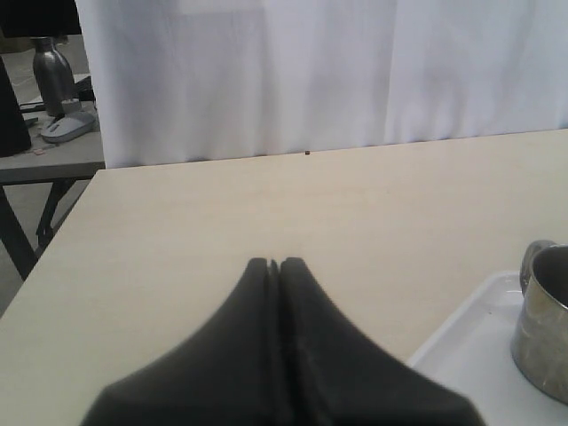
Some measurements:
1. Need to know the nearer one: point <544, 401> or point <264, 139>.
Point <544, 401>
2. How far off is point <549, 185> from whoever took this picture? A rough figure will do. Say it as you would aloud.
Sixty centimetres
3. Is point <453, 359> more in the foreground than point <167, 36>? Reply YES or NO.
YES
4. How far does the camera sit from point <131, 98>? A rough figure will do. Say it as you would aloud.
Seventy centimetres
